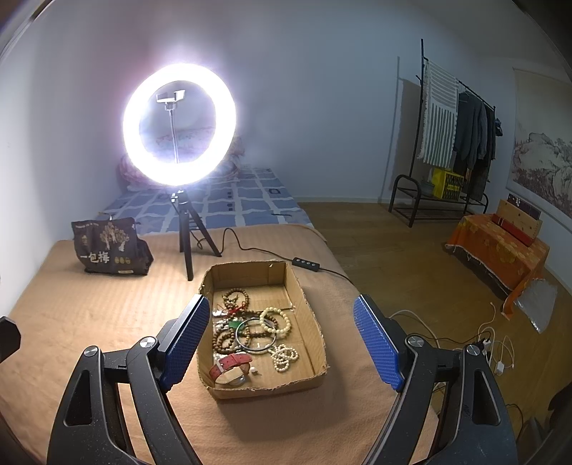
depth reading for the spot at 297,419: 23.0 cm
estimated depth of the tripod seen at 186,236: 47.8 cm
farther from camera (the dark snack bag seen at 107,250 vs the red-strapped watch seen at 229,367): the dark snack bag
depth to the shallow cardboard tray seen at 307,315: 34.5 cm
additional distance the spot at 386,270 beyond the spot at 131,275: 65.9 cm
